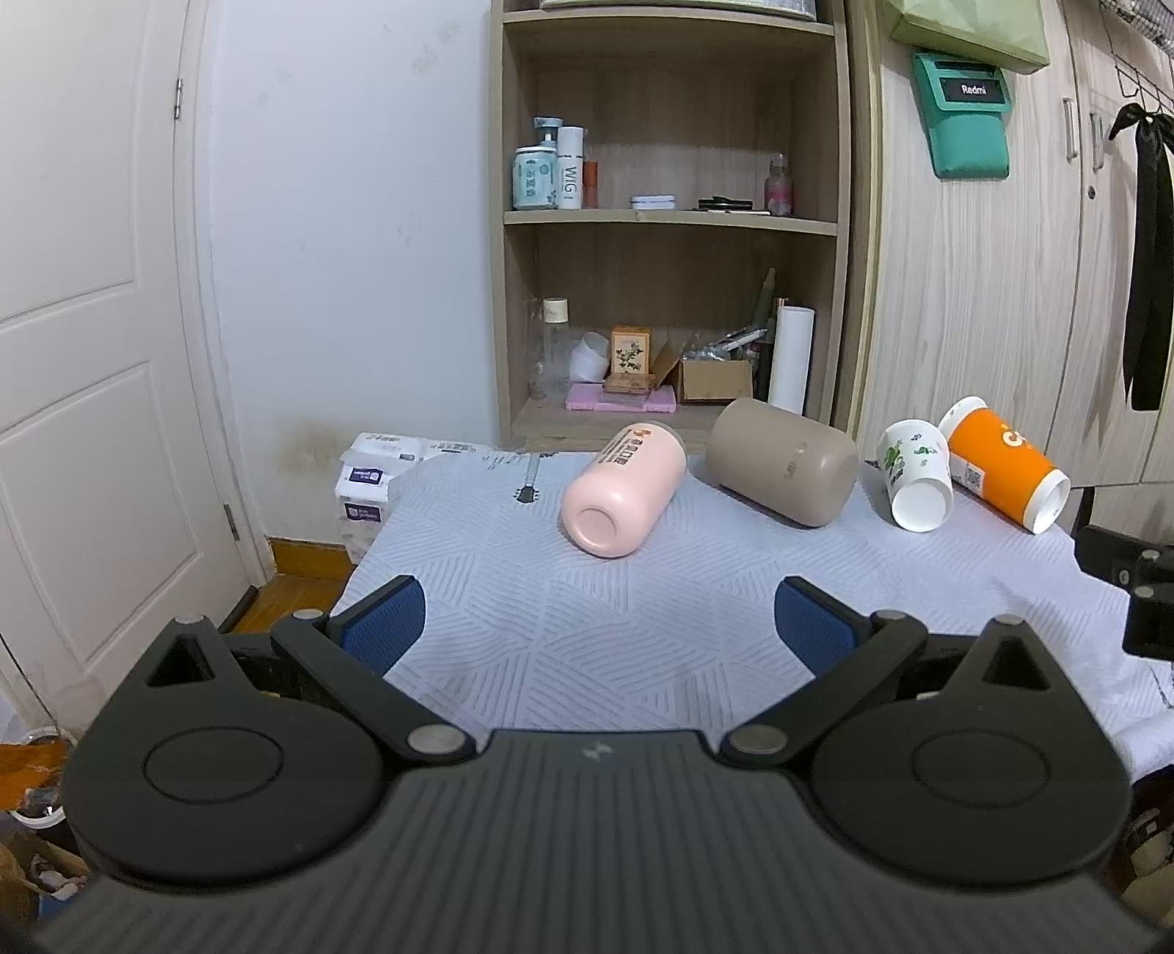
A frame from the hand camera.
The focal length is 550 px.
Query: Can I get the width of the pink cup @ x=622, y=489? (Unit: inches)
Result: 2.3 in
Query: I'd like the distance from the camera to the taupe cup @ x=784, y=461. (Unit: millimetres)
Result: 372 mm
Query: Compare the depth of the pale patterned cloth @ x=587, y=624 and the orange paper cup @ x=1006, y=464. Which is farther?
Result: the orange paper cup
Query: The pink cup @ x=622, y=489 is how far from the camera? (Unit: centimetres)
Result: 33.9 cm
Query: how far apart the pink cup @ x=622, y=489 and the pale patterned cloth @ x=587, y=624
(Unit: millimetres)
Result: 88 mm
